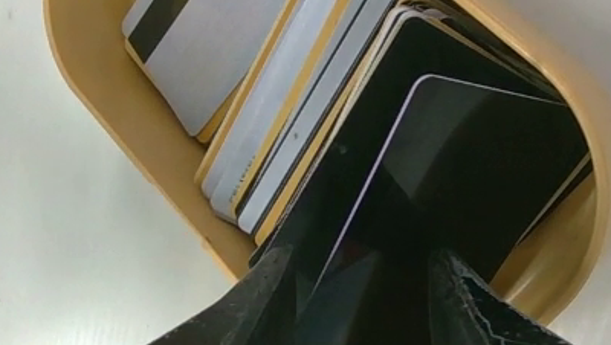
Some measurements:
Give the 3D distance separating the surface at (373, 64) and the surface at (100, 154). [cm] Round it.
17
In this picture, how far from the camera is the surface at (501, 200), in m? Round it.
0.15
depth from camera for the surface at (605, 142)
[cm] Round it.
13
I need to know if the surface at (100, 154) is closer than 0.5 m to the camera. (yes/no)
Yes
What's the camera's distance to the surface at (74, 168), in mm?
298
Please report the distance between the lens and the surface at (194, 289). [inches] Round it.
10
